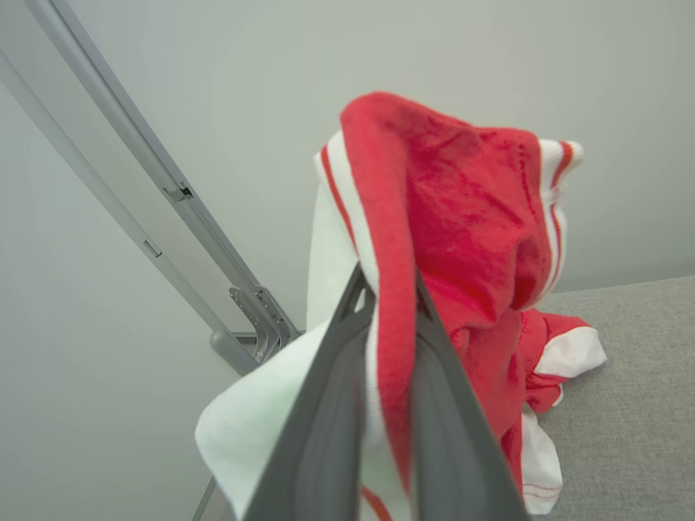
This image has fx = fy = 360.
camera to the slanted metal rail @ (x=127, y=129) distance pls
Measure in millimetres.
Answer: 602 mm
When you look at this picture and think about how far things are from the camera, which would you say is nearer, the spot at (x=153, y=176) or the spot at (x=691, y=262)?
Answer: the spot at (x=691, y=262)
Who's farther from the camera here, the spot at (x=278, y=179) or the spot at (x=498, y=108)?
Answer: the spot at (x=278, y=179)
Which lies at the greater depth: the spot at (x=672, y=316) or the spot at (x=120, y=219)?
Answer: the spot at (x=120, y=219)
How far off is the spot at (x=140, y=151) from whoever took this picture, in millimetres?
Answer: 622 mm
